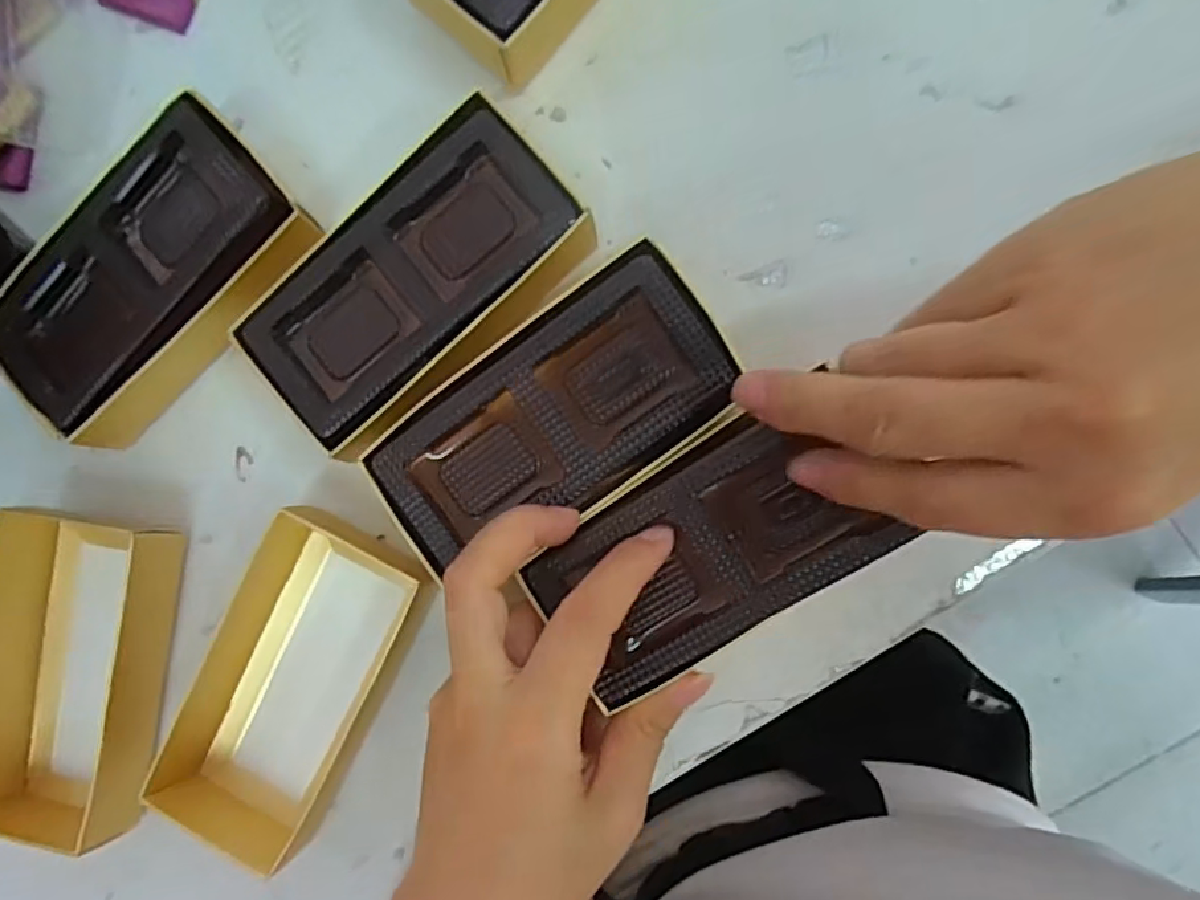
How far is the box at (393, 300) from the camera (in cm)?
25.5
